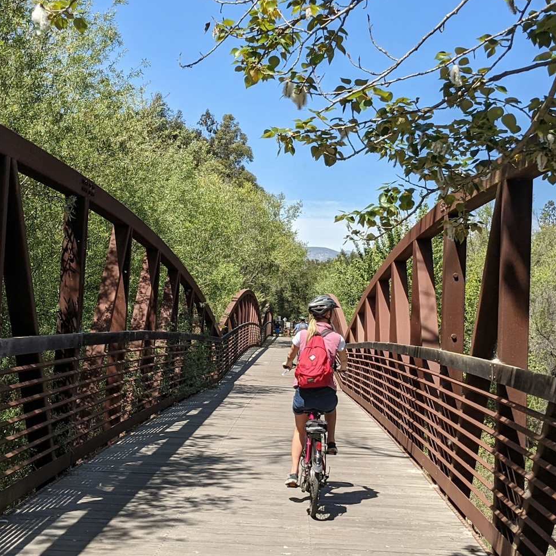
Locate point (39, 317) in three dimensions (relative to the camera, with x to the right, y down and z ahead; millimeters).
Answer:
(-3932, 654, 14005)

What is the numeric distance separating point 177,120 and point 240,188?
18.4 m

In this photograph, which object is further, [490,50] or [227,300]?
[227,300]

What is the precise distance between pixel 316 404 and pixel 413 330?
3.36 meters

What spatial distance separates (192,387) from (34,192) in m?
3.88

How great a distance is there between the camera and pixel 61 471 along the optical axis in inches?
253

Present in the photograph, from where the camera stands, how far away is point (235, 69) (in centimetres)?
452

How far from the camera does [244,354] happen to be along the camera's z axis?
2991 centimetres

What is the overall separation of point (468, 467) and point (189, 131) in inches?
1877

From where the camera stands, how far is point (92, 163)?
15476mm

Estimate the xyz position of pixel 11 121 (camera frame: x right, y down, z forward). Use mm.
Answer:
(-3935, -2316, 12463)

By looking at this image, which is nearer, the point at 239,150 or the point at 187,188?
the point at 187,188

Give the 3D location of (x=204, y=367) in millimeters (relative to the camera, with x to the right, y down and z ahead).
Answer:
(-1257, 1525, 14444)

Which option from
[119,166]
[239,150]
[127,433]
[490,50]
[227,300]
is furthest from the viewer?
[239,150]

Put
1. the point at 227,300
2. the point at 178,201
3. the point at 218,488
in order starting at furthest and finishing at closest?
the point at 227,300 > the point at 178,201 > the point at 218,488

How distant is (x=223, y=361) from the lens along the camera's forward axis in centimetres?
1912

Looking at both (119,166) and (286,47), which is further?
(119,166)

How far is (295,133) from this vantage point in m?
4.49

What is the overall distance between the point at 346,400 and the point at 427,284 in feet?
26.9

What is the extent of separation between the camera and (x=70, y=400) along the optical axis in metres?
6.30

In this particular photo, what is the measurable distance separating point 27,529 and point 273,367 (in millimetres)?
18908

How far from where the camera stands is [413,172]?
12.7ft

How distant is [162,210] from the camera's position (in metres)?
19.3
